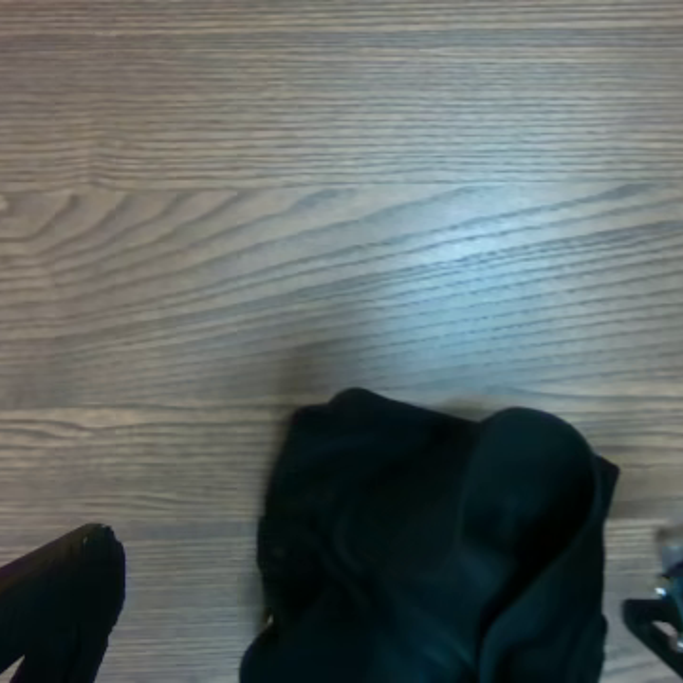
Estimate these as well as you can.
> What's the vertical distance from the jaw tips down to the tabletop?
The drop is 270mm.
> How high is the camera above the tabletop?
The camera is at 364mm.
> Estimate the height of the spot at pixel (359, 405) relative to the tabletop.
It's 15mm up.
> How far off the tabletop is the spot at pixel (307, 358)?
It's 0mm up.
